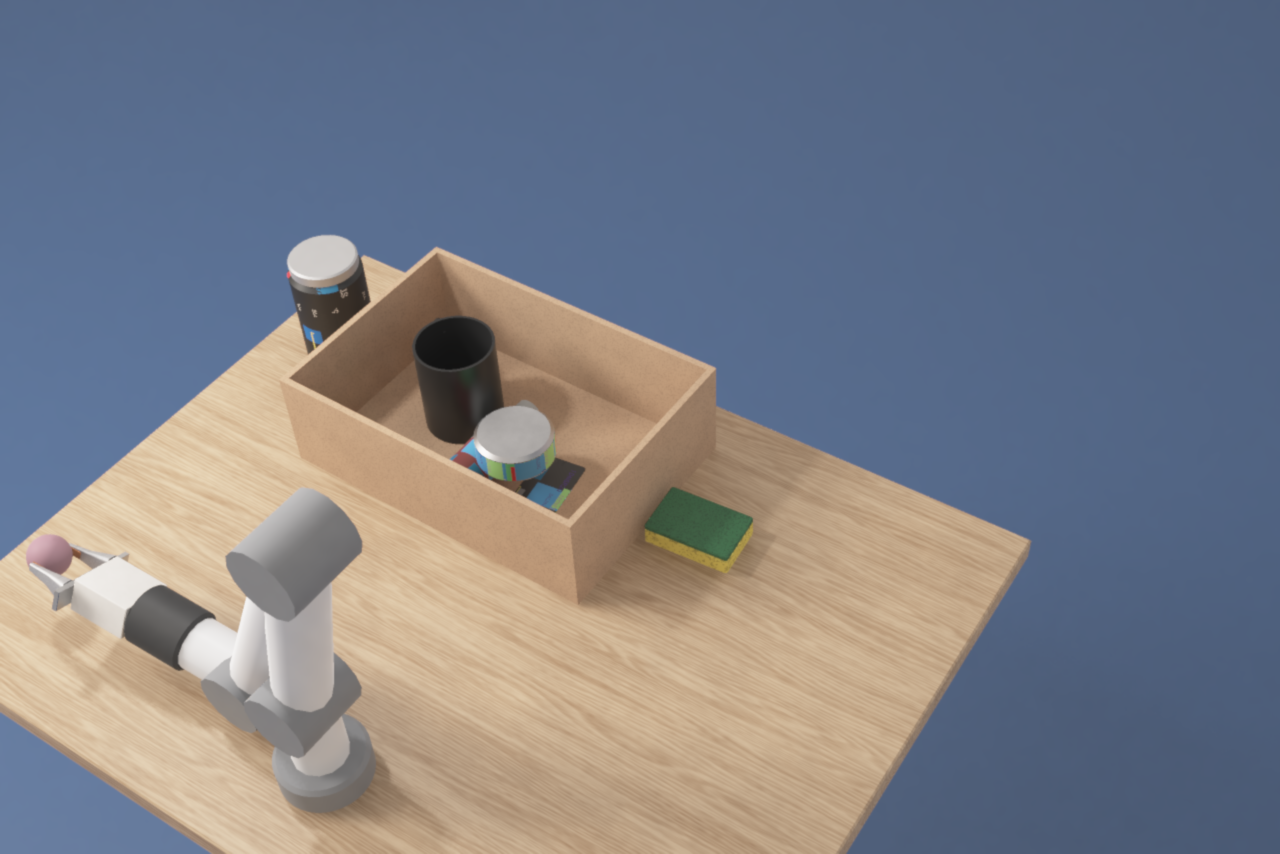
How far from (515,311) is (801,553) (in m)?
0.433

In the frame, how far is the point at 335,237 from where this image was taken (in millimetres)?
1744

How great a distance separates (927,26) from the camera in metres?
3.708

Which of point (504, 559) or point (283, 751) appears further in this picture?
point (504, 559)

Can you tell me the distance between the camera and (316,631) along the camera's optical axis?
1201 mm

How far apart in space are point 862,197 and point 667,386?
67.12 inches

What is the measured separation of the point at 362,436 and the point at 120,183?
6.746ft

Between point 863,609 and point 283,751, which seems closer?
point 283,751

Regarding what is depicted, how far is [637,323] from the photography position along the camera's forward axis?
2.992 m

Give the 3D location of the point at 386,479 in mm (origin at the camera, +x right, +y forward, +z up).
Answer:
(-267, 1614, -55)

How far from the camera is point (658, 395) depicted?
5.511ft

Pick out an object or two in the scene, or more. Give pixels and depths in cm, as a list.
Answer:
- sponge [699,529]: 157.3 cm
- ball [50,553]: 147.8 cm

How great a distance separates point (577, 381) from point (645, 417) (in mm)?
94

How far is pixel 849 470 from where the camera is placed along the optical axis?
1.659 m

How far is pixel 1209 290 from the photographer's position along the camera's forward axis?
3001 mm

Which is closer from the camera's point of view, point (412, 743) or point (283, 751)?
point (283, 751)

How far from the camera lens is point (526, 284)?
308.5 cm

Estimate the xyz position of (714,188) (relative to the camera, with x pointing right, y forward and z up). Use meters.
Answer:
(0.160, 3.286, 0.511)
